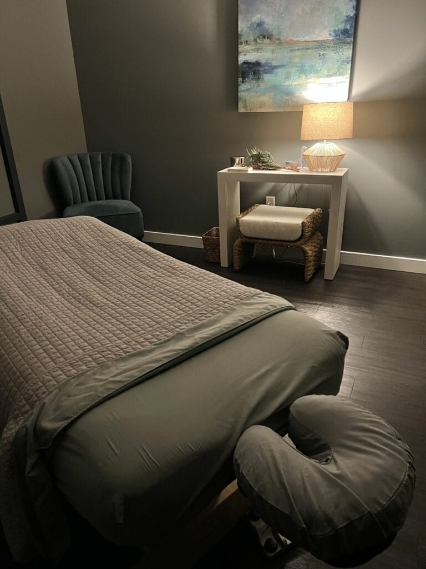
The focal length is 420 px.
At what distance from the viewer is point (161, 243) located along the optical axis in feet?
13.3

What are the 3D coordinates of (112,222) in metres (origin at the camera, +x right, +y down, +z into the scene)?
(-0.84, -0.52, 3.49)

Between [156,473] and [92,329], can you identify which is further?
[92,329]

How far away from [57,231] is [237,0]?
2154 millimetres

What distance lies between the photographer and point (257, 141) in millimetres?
3332

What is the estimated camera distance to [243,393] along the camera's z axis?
3.78 ft

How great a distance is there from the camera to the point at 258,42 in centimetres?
304

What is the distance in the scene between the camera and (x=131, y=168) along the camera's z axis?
152 inches

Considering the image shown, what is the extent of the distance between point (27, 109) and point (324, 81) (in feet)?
7.74

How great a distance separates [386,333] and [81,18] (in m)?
3.51

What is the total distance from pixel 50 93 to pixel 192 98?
125cm

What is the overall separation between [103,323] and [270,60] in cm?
252

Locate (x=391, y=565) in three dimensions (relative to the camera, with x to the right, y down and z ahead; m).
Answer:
(0.52, 0.81, 1.21)

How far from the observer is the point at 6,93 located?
3260mm

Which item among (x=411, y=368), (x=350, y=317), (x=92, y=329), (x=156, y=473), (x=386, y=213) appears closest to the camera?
(x=156, y=473)

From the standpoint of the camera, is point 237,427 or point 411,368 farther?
point 411,368

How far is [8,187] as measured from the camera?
3.40 meters

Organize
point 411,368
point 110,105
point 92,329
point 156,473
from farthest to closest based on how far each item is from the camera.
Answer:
point 110,105 → point 411,368 → point 92,329 → point 156,473

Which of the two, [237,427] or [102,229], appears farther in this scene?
[102,229]

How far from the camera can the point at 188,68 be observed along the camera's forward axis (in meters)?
3.36

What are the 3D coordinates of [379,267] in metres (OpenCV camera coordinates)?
(1.29, -0.13, 3.26)

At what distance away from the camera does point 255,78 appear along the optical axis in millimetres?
3137

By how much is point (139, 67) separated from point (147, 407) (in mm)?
3287
